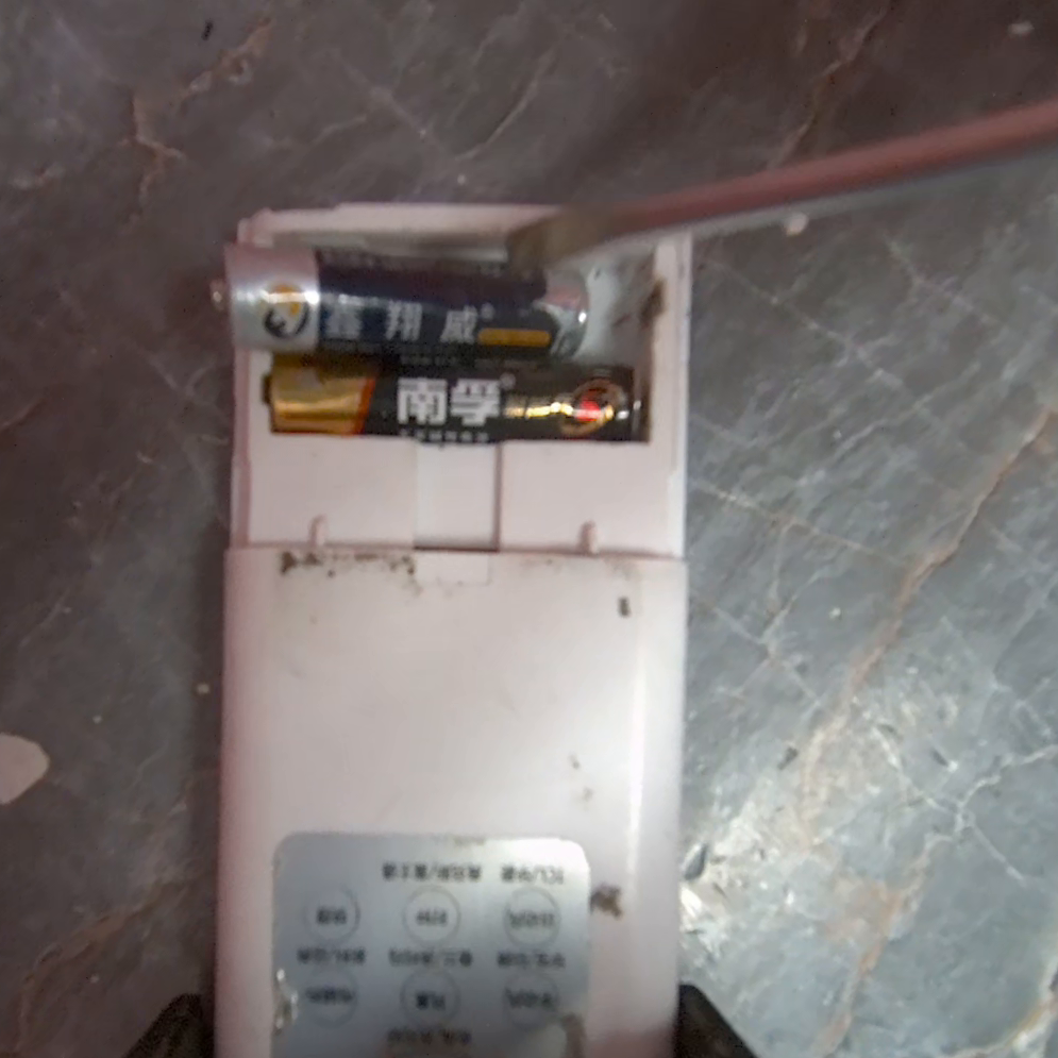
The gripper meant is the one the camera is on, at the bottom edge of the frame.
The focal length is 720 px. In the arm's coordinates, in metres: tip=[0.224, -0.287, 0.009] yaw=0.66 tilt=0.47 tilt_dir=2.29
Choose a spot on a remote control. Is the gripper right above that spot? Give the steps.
Remote control: at (452, 699)
Going straight down, the gripper lands at: (429, 1038)
Gap right in the image ~ 0.003 m
Gap up in the image ~ 0.043 m
Image right, in the arm's axes = (cos(yaw), sin(yaw)) = (cos(0.66), sin(0.66)) = (0.790, 0.613)
Image up, in the arm's axes = (-sin(yaw), cos(yaw)) = (-0.613, 0.790)
Move = gap right * image right + gap up * image up = 0.003 * (0.790, 0.613) + 0.043 * (-0.613, 0.790) = (-0.024, 0.036) m
Target = tip + move = (0.224, -0.287) + (-0.024, 0.036) = (0.200, -0.251) m
Length of the move = sqrt((-0.024)**2 + 0.036**2) = 0.043 m
Lined up (within 0.02 m)? 0.043 >= 0.02, so no
